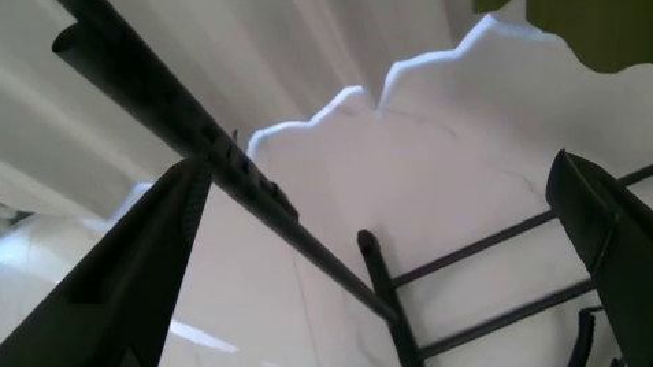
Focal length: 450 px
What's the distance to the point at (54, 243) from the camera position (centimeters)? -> 130.6 cm
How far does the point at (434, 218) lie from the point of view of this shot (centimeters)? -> 92.5 cm
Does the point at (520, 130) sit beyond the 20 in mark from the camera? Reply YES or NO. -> YES
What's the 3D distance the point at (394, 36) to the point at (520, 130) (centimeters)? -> 37.1 cm
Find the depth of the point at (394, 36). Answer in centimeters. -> 106.6 cm
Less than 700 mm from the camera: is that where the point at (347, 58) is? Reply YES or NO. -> NO
